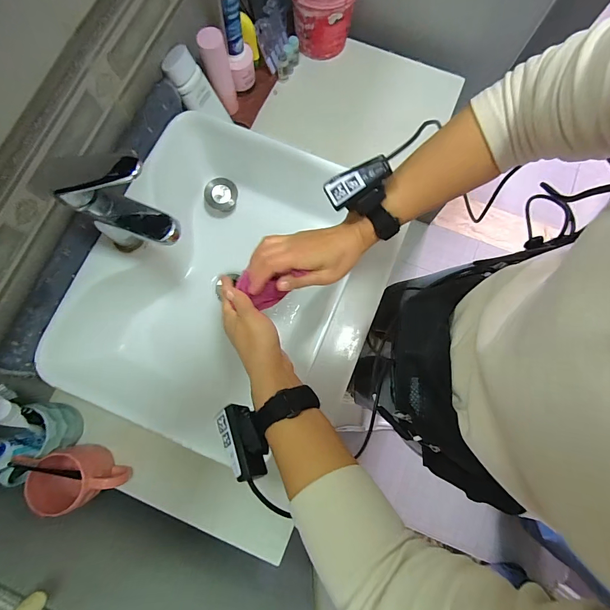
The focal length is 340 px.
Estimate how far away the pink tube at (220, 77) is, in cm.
61.9
